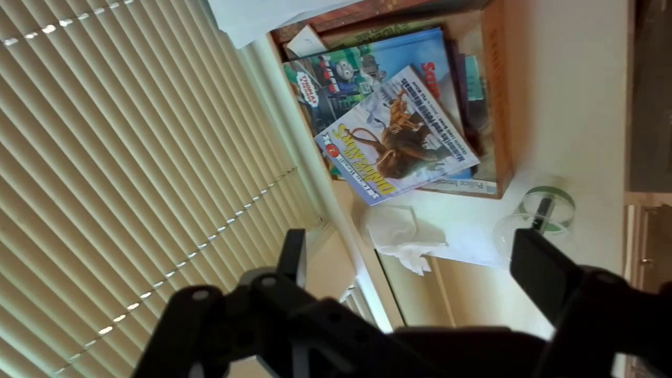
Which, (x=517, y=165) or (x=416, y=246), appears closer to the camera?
(x=517, y=165)

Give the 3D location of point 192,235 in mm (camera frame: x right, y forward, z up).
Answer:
(-208, 548, -62)

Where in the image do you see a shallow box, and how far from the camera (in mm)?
(499,105), 452 mm

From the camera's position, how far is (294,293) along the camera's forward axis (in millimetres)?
110

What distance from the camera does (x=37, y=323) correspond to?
422 millimetres

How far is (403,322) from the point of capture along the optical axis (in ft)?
3.149

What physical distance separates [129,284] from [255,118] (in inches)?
11.47

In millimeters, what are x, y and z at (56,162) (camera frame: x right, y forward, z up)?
(-306, 419, 32)

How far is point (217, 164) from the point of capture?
22.15 inches

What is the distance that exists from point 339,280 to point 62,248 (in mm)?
458

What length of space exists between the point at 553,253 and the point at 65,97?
483 mm

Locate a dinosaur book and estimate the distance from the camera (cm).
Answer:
[405, 142], 52.0 cm

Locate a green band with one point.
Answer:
[564,196]

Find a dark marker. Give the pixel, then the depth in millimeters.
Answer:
(543, 210), 489 millimeters

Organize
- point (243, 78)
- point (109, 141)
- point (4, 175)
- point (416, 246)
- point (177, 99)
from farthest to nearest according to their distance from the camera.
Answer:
1. point (416, 246)
2. point (243, 78)
3. point (177, 99)
4. point (109, 141)
5. point (4, 175)

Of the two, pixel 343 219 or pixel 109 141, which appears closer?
pixel 109 141

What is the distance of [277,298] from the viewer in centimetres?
10.7

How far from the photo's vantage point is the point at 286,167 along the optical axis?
66.0 centimetres

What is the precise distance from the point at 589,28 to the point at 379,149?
27.4cm

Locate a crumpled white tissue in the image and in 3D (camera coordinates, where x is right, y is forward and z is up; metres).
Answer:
[391, 228], at (0.097, 0.713, -0.067)

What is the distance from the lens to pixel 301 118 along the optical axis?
1.982 feet

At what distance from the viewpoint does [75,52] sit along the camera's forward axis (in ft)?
1.380
